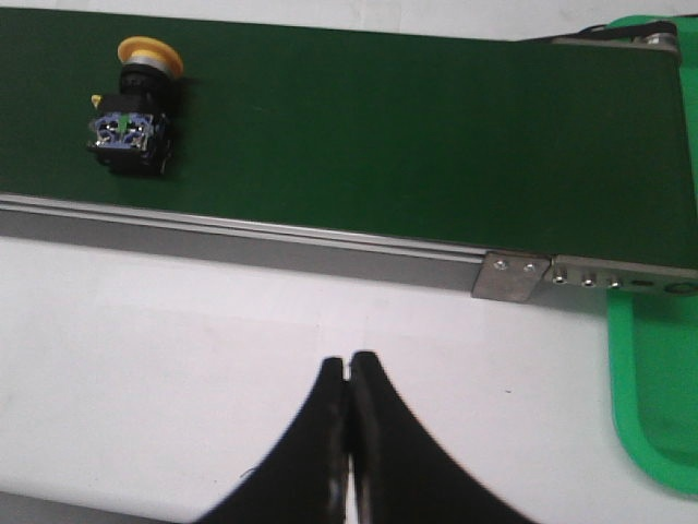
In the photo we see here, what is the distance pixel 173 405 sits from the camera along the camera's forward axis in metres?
0.33

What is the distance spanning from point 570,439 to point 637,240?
11.9 cm

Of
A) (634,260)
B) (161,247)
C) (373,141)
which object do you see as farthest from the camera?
(161,247)

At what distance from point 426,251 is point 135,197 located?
172 millimetres

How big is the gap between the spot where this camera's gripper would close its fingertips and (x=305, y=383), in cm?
22.5

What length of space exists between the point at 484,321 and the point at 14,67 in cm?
35.2

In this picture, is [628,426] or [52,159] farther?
[52,159]

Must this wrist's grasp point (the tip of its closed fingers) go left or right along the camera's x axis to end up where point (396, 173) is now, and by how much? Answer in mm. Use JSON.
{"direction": "right", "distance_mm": 24}

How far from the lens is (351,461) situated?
92 mm

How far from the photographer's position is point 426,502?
0.06 metres

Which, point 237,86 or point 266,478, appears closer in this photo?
point 266,478

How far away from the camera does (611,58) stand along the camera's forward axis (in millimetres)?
332

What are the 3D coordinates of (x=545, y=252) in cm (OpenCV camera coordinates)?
(10.1, 0.1, 28.2)

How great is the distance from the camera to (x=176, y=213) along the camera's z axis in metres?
0.31

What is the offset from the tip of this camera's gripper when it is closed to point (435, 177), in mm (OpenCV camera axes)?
(47, -74, 188)

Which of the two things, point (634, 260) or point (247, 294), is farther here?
point (247, 294)

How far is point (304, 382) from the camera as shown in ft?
1.10

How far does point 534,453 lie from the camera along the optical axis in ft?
1.01

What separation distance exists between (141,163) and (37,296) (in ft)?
0.46

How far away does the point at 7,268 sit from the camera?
37.8 cm

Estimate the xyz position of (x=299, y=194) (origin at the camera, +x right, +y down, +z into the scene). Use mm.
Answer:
(-31, -32, 306)

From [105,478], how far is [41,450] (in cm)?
4.5

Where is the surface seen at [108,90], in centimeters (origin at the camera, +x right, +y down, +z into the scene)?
(-15.7, -10.3, 34.6)

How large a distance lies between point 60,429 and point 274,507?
0.32 meters

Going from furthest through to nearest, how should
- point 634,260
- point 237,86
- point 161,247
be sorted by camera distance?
point 161,247 → point 237,86 → point 634,260

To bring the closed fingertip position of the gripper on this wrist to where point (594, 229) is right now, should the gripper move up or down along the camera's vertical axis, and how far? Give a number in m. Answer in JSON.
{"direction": "up", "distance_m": 0.043}

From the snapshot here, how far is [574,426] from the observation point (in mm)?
313
